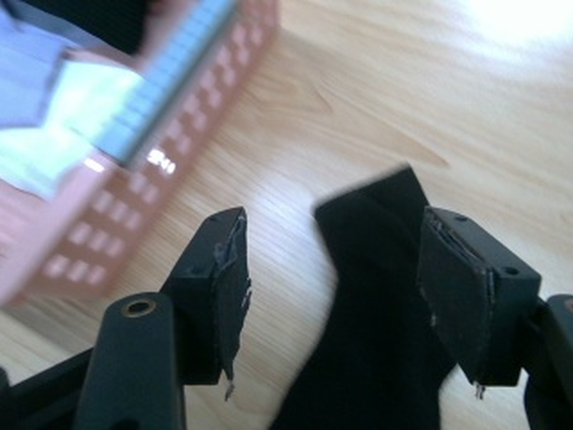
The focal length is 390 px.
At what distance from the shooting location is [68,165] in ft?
0.704

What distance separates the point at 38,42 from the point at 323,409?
26.2 cm

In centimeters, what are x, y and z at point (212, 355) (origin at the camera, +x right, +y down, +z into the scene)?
(-1.4, 2.7, 7.5)

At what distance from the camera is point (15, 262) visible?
122mm

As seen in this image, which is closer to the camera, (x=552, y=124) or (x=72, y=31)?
(x=552, y=124)

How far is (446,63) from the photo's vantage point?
0.227m

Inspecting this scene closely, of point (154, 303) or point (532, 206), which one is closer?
point (154, 303)

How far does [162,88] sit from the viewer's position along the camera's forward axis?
0.139m

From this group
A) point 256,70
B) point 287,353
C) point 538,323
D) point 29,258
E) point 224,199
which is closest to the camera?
point 538,323

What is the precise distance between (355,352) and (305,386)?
2.9cm

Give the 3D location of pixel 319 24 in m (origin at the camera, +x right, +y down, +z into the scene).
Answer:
(0.021, -0.118, 0.239)

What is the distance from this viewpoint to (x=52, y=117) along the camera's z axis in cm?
22.6

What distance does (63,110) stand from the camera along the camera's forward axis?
22.7cm

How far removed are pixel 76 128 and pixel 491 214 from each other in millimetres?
233

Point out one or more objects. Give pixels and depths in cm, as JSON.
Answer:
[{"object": "dark strip", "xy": [369, 303], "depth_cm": 19.4}]

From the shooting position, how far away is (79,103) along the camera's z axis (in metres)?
0.228

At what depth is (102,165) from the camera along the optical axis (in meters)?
0.132

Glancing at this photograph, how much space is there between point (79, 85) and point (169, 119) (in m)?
0.120
